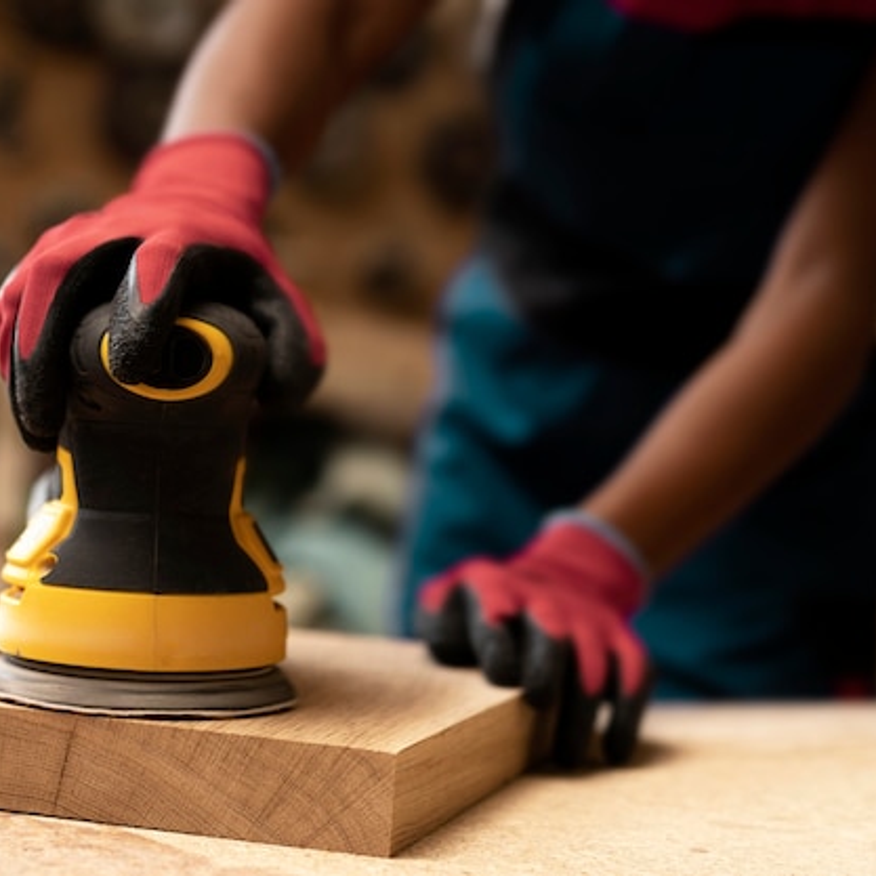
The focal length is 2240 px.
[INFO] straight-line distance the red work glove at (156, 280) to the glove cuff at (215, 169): 8.0 inches.
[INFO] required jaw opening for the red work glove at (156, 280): 4.5 inches.
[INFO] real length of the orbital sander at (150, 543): 6.2 inches.
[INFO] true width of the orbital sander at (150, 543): 3.9 inches.
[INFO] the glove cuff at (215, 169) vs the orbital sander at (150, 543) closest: The orbital sander.
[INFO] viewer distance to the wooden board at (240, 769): 32.8 inches.
